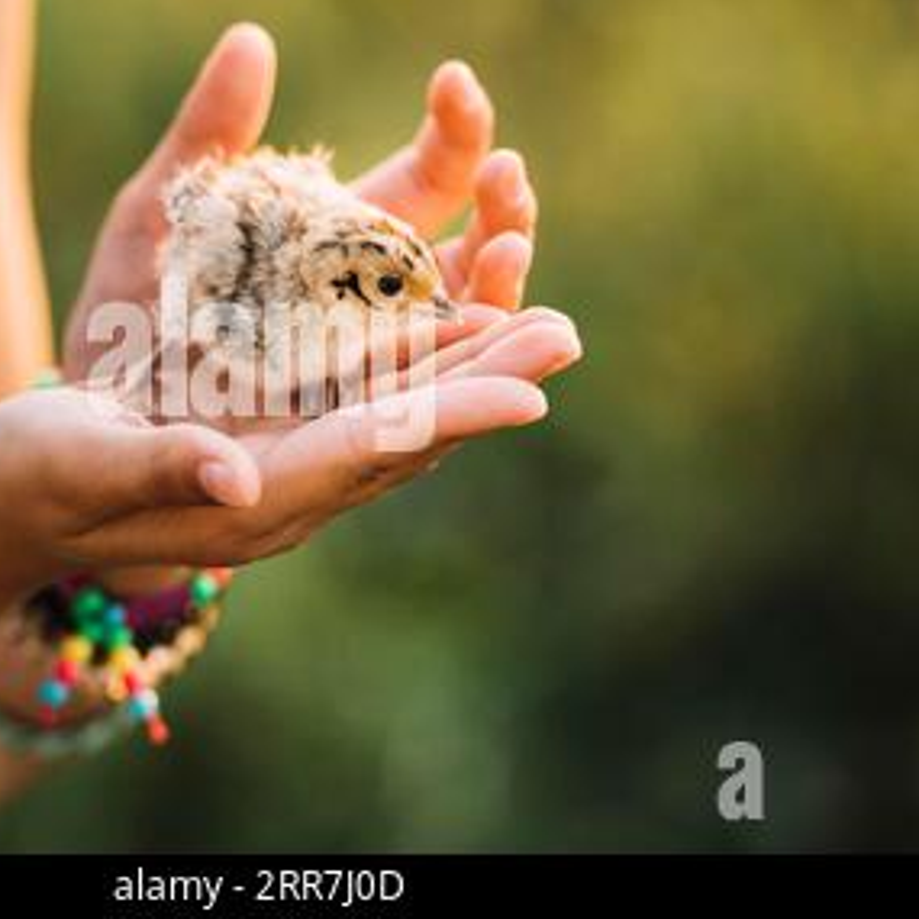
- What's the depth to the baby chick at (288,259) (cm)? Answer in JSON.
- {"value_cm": 69.3}
